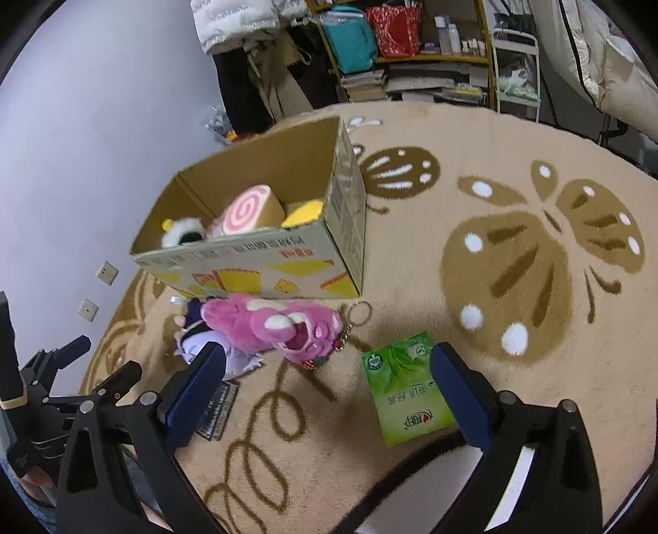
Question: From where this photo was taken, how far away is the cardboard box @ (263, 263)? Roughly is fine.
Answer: roughly 20 centimetres

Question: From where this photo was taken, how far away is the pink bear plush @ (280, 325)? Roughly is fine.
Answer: roughly 18 centimetres

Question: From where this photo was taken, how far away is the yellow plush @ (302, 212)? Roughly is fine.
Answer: roughly 25 centimetres

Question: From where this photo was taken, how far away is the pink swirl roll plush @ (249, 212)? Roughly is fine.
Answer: roughly 27 centimetres

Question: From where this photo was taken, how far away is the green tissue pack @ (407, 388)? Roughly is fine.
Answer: roughly 16 centimetres

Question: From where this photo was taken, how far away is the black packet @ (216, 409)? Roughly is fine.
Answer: roughly 21 centimetres

